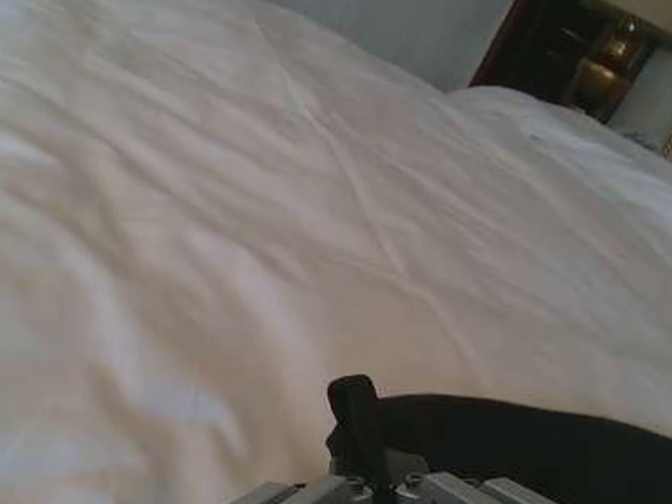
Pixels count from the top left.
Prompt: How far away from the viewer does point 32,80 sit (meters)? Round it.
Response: 0.45

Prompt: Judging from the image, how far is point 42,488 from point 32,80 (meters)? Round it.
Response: 0.34

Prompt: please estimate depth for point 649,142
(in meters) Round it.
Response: 2.42

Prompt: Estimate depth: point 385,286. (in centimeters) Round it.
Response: 39

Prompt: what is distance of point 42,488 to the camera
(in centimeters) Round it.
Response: 18

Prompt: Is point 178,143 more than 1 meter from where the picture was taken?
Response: Nope

